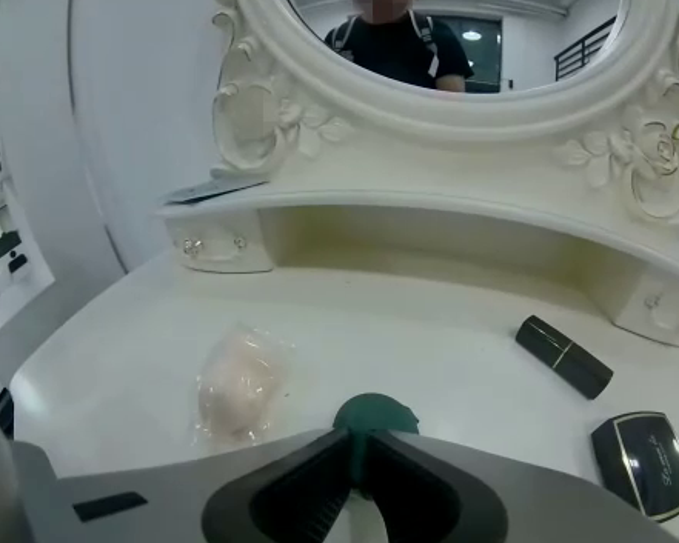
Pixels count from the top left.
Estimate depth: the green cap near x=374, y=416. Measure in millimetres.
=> 102 millimetres
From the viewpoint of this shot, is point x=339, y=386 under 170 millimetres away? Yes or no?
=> Yes
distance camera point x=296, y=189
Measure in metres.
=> 0.212 metres
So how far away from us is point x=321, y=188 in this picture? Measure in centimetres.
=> 20.5 centimetres
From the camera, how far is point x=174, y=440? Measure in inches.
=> 4.0 inches
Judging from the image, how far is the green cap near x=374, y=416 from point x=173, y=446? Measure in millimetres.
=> 120 millimetres
